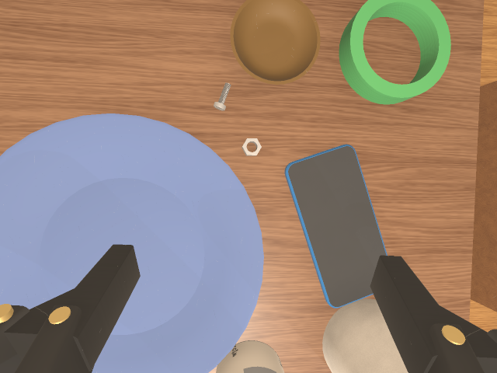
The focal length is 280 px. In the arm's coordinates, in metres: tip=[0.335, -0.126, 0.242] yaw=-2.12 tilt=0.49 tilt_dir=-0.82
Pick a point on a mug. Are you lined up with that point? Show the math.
Mug: pixel (360, 341)
Spot straight below the gripper: (232, 212)
Gap right in the image ~ 0.111 m
Gap up in the image ~ -0.105 m
Image right, in the arm's axes = (cos(yaw), sin(yaw)) = (cos(-2.12), sin(-2.12)) = (-0.522, -0.853)
Image up, in the arm's axes = (-sin(yaw), cos(yaw)) = (0.853, -0.522)
Move = gap right * image right + gap up * image up = 0.111 * (-0.522, -0.853) + (-0.105) * (0.853, -0.522) = (-0.148, -0.040) m
Goal = tip + move = (0.335, -0.126) + (-0.148, -0.040) = (0.187, -0.166) m
Distance to move = sqrt((-0.148)**2 + (-0.040)**2) = 0.153 m
Lined up (within 0.02 m)? 0.153 >= 0.02, so no
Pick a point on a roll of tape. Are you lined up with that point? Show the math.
Roll of tape: pixel (425, 35)
Spot straight below the gripper: (232, 212)
Gap right in the image ~ 0.188 m
Gap up in the image ~ 0.178 m
Image right, in the arm's axes = (cos(yaw), sin(yaw)) = (cos(-2.12), sin(-2.12)) = (-0.522, -0.853)
Image up, in the arm's axes = (-sin(yaw), cos(yaw)) = (0.853, -0.522)
Move = gap right * image right + gap up * image up = 0.188 * (-0.522, -0.853) + 0.178 * (0.853, -0.522) = (0.054, -0.253) m
Goal = tip + move = (0.335, -0.126) + (0.054, -0.253) = (0.389, -0.379) m
Distance to move = sqrt(0.054**2 + (-0.253)**2) = 0.259 m
Lined up (within 0.02 m)? 0.259 >= 0.02, so no
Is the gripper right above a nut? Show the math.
Nut: pixel (255, 143)
Spot straight below the gripper: (232, 212)
Gap right in the image ~ 0.021 m
Gap up in the image ~ 0.065 m
Image right, in the arm's axes = (cos(yaw), sin(yaw)) = (cos(-2.12), sin(-2.12)) = (-0.522, -0.853)
Image up, in the arm's axes = (-sin(yaw), cos(yaw)) = (0.853, -0.522)
Move = gap right * image right + gap up * image up = 0.021 * (-0.522, -0.853) + 0.065 * (0.853, -0.522) = (0.044, -0.052) m
Goal = tip + move = (0.335, -0.126) + (0.044, -0.052) = (0.379, -0.178) m
Distance to move = sqrt(0.044**2 + (-0.052)**2) = 0.068 m
Lined up (within 0.02 m)? 0.068 >= 0.02, so no
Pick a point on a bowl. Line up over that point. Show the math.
Bowl: pixel (275, 40)
Spot straight below the gripper: (232, 212)
Gap right in the image ~ 0.037 m
Gap up in the image ~ 0.165 m
Image right, in the arm's axes = (cos(yaw), sin(yaw)) = (cos(-2.12), sin(-2.12)) = (-0.522, -0.853)
Image up, in the arm's axes = (-sin(yaw), cos(yaw)) = (0.853, -0.522)
Move = gap right * image right + gap up * image up = 0.037 * (-0.522, -0.853) + 0.165 * (0.853, -0.522) = (0.121, -0.118) m
Goal = tip + move = (0.335, -0.126) + (0.121, -0.118) = (0.456, -0.244) m
Distance to move = sqrt(0.121**2 + (-0.118)**2) = 0.169 m
Lined up already (within 0.02 m)? 0.169 >= 0.02, so no
